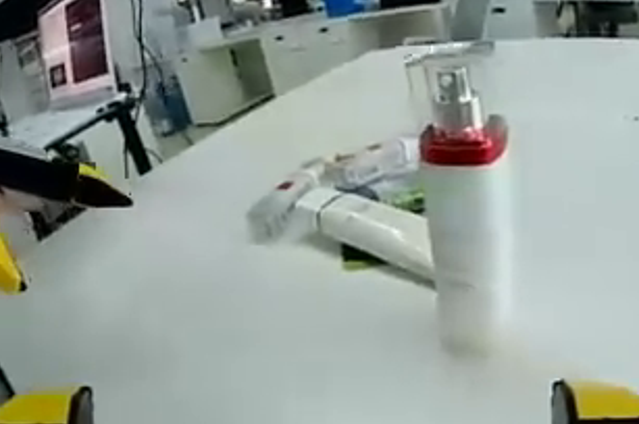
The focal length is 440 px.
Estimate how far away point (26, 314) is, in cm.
38.9
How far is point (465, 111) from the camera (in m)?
0.18
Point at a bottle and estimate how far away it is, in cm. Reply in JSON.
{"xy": [465, 142], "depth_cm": 18.5}
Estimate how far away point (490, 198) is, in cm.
19.0
